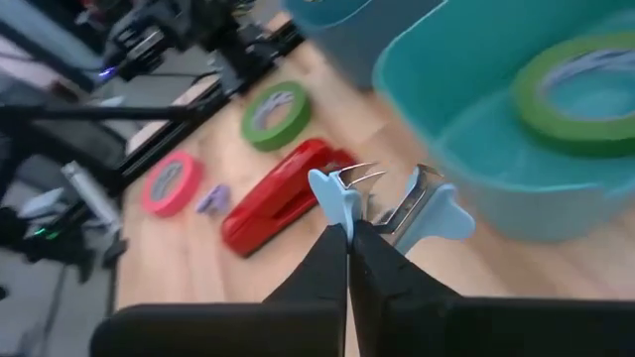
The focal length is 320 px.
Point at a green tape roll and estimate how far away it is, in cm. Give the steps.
Pixel: (268, 139)
Edge pixels: (250, 142), (303, 89)
Size in pixels = sqrt((303 - 250)^2 + (142 - 89)^2) = 75 px
Real size ≈ 11.1 cm
Depth = focal length * real size / size in pixels = 320 * 11.1 / 75 = 47.4 cm
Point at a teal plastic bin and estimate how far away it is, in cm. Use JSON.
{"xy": [543, 192], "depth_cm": 15.6}
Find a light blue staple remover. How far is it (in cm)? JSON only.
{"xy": [429, 214], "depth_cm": 12.6}
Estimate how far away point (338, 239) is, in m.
0.089
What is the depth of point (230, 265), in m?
0.400
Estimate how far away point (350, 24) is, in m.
0.338
